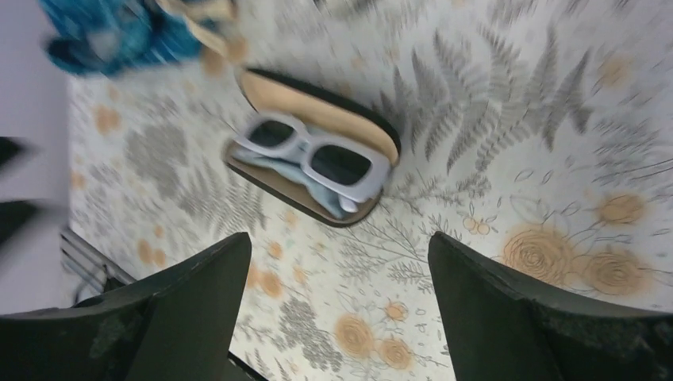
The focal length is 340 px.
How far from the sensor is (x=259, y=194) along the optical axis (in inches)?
14.26

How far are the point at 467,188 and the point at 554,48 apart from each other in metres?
0.103

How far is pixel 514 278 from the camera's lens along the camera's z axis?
3.56 inches

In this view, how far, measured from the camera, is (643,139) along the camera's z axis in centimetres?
19.3

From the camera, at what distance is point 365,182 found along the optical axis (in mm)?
253

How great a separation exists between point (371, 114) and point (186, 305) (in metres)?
0.195

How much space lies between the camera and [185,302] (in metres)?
0.089

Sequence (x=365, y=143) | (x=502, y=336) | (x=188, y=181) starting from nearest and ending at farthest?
(x=502, y=336), (x=365, y=143), (x=188, y=181)

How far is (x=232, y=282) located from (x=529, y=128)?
20.5 centimetres

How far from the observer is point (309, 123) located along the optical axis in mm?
294

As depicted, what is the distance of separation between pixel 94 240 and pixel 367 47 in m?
0.585

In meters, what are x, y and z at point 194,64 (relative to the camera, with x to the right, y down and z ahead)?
(-0.169, -0.151, 0.397)

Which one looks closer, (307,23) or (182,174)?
(307,23)

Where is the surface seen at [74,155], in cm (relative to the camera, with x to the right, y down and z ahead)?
(-46.7, -6.9, 59.8)

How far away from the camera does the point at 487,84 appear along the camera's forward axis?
0.233 metres

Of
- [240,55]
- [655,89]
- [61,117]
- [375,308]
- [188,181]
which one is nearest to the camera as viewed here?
[655,89]

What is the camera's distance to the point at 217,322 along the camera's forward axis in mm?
111

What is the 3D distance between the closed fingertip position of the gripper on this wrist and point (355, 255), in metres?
0.162

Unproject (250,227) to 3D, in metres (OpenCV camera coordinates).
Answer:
(-0.097, 0.036, 0.374)

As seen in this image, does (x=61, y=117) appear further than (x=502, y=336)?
Yes

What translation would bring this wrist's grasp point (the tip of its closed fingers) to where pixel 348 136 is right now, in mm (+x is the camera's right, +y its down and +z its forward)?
(8, -64, 124)

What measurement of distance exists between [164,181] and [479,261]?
1.470 feet

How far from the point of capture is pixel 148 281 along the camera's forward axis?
9.0 centimetres

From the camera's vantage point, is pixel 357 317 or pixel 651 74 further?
pixel 357 317

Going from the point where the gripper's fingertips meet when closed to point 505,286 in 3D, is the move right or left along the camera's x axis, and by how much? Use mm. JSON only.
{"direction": "right", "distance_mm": 42}

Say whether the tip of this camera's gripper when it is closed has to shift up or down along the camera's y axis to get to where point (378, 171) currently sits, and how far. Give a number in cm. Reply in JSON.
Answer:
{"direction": "up", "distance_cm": 3.6}

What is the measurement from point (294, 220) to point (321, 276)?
0.198 feet
